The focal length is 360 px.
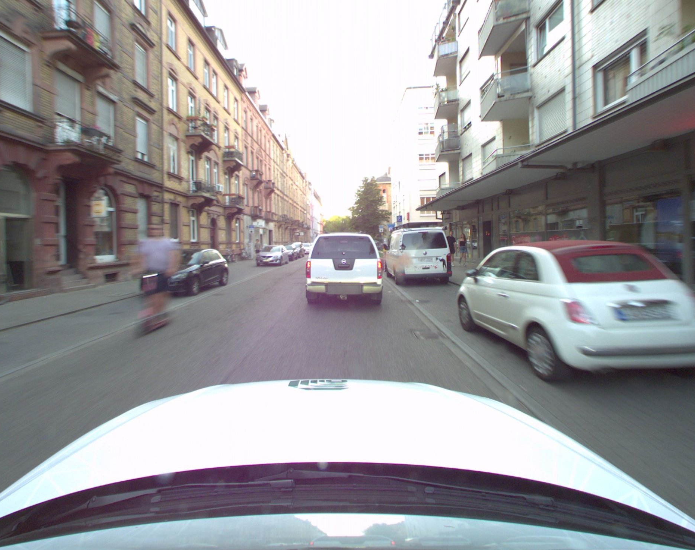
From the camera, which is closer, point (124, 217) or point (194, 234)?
point (124, 217)

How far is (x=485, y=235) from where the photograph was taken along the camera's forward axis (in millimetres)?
19265

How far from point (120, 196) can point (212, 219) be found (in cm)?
1115

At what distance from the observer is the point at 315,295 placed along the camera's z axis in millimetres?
8666

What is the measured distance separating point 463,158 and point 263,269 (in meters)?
13.0

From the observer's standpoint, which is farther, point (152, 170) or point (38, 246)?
point (152, 170)

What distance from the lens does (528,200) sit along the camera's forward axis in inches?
573

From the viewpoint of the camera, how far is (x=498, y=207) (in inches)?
680

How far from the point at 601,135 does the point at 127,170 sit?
16.3m

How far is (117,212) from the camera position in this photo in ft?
45.2

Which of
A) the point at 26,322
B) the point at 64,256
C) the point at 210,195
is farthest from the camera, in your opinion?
the point at 210,195

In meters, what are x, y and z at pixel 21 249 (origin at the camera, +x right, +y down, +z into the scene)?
(-10.25, -0.76, 10.32)

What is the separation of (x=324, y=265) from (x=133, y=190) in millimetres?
11820

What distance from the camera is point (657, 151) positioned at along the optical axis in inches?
337

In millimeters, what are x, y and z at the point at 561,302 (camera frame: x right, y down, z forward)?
(2235, 266, 4110)

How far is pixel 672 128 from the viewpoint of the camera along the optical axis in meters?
7.71

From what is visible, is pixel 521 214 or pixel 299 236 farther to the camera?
pixel 299 236

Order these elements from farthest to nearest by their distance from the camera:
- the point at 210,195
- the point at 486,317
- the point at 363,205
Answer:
the point at 363,205
the point at 210,195
the point at 486,317

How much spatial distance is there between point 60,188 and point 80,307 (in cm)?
611

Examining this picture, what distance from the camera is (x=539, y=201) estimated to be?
45.0 ft

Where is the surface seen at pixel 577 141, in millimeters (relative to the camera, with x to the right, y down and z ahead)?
(5217, -3055, 8604)

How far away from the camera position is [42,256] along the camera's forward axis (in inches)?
401

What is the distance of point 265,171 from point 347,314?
37.2 metres
